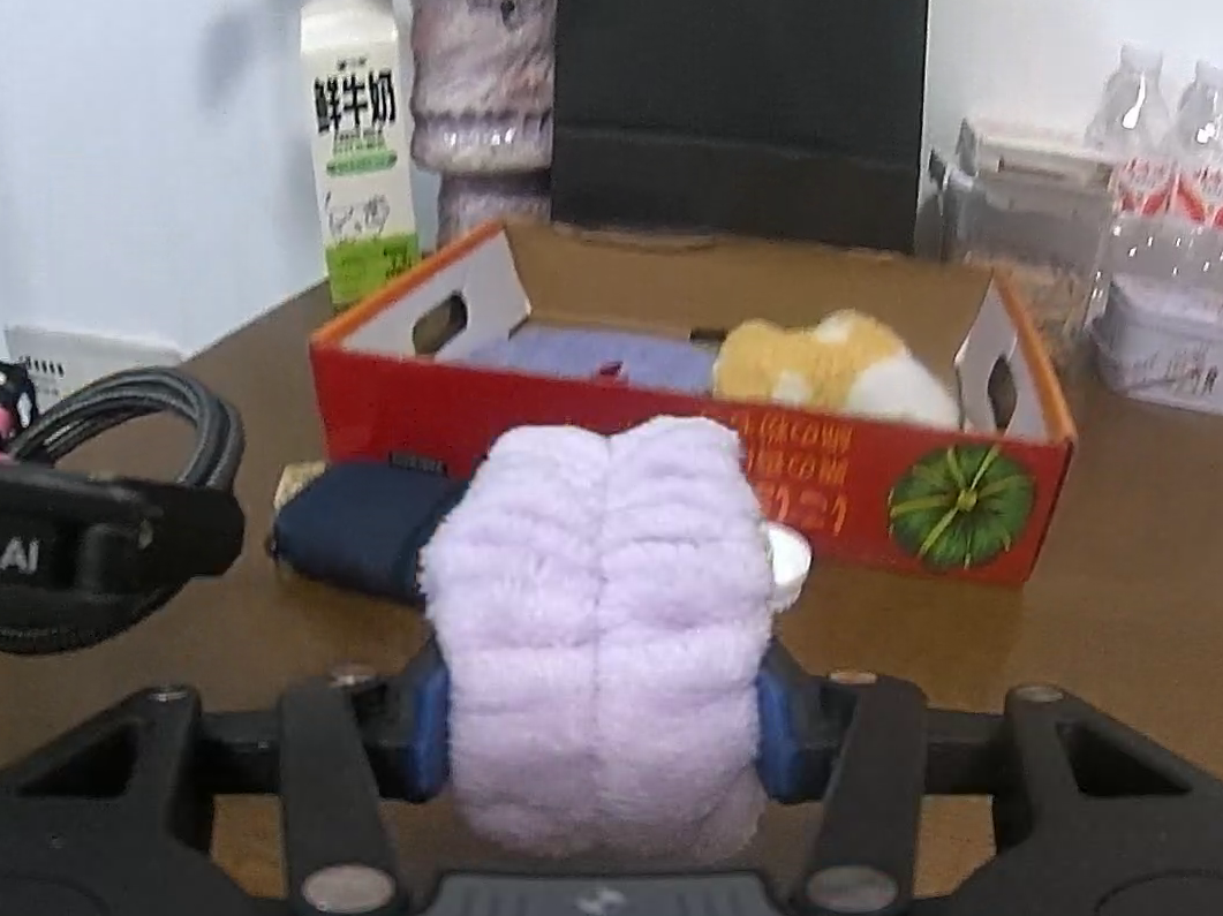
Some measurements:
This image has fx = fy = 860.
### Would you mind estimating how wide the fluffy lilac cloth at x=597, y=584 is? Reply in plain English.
4.6 centimetres or so.

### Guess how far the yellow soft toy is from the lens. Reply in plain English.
That's 40.3 centimetres.

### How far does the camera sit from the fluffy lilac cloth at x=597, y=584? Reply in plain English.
About 12.0 centimetres.

